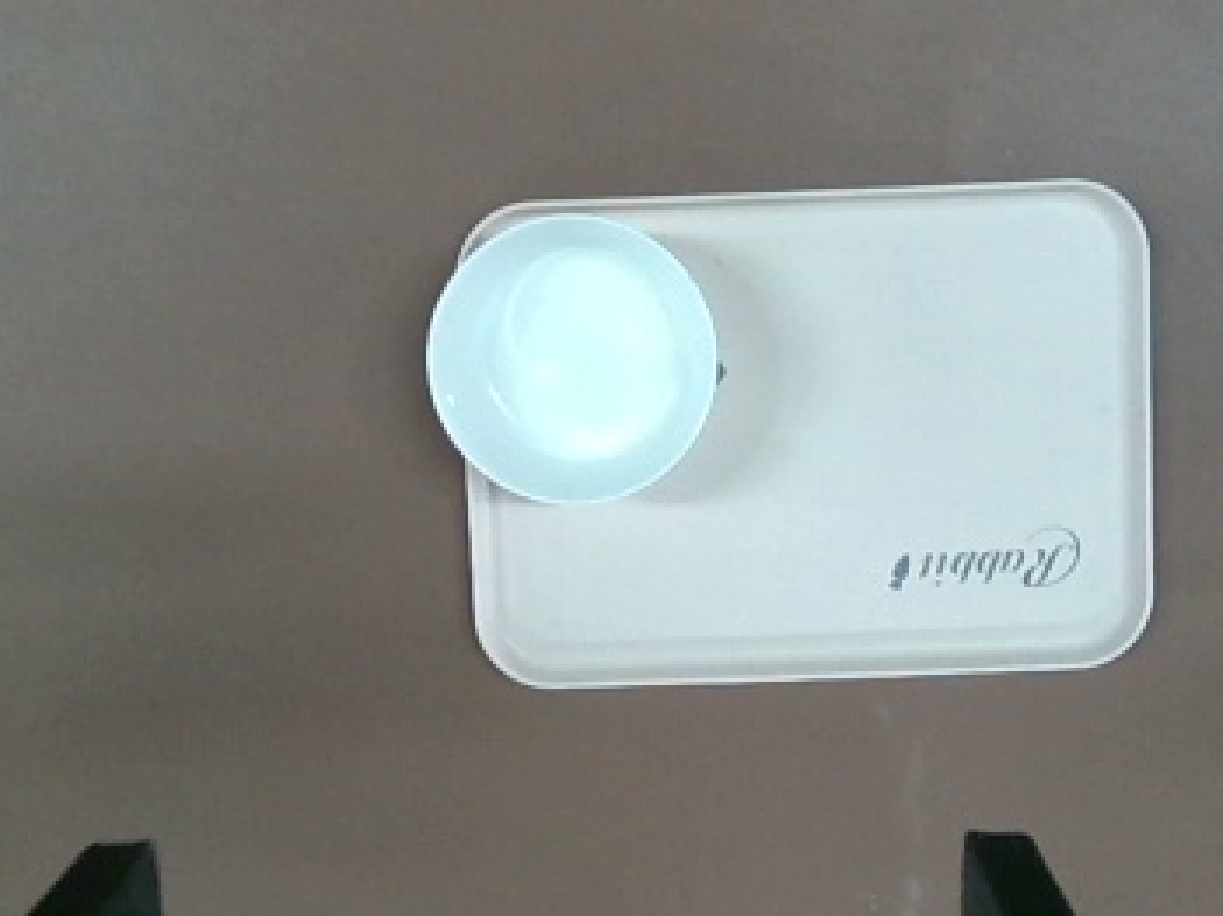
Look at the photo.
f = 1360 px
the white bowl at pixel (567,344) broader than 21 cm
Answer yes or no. No
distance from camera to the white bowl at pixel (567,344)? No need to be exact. 59 cm
